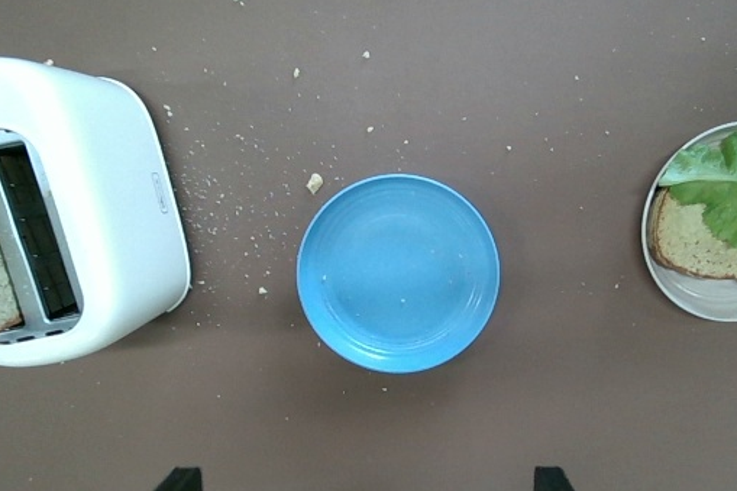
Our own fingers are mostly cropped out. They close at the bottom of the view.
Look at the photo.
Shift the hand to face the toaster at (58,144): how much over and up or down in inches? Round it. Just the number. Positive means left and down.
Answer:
+9, -5
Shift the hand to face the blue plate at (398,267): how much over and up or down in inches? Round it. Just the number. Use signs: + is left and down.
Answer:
+0, -1
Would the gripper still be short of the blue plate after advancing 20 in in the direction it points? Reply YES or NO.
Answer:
NO
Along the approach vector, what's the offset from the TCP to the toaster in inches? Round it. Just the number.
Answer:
9
